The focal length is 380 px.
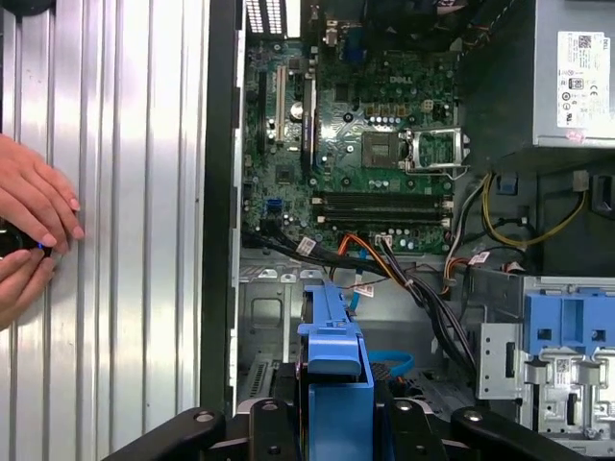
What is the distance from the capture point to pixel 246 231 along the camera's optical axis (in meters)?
0.412

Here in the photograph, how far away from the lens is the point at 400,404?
0.112 m

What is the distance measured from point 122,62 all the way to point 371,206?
0.347 metres

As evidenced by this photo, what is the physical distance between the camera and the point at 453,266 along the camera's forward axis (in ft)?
1.396

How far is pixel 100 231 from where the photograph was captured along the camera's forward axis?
45.8 centimetres

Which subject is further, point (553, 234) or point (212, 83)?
point (553, 234)

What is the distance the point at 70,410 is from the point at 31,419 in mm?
47

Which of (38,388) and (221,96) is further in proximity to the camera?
(38,388)

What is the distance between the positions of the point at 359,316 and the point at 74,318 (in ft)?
1.129

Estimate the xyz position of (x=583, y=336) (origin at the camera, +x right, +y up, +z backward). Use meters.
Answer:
(0.215, -0.078, -0.290)

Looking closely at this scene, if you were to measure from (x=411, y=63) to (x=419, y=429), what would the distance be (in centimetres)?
43.8

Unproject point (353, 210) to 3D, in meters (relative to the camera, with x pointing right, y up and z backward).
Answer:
(0.054, 0.027, -0.434)

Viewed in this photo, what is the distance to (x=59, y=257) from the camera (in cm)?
44.9

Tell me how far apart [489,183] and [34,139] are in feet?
1.771

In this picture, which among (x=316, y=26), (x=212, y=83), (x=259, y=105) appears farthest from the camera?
(x=259, y=105)

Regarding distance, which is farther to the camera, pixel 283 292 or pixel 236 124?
pixel 283 292

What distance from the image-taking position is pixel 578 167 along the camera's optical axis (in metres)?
0.370

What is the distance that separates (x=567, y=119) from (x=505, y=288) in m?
0.146

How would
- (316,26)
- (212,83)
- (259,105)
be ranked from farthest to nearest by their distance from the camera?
1. (259,105)
2. (316,26)
3. (212,83)

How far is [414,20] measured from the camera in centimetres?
34.1

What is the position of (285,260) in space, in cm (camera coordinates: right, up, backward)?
(-2.2, -3.0, -44.8)

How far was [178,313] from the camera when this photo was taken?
45.9cm

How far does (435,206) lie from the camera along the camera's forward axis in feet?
1.430
